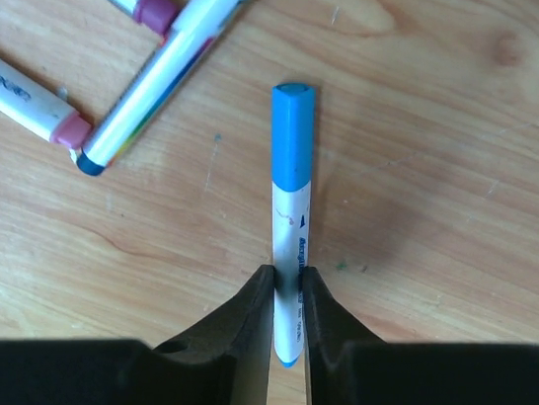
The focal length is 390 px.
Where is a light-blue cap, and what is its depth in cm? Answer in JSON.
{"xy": [293, 99], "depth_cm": 10.2}
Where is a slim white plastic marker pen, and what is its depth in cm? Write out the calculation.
Location: (19, 97)
Edges: (21, 123), (44, 88)
Apparent size = √((44 - 21)² + (123 - 88)²) = 42 px
Actual size ≈ 1.3 cm
Depth = focal length × actual size / apparent size = 390 × 1.3 / 42 = 12.1 cm
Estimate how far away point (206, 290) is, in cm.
16.6
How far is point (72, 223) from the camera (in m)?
0.15
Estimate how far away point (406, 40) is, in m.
0.10
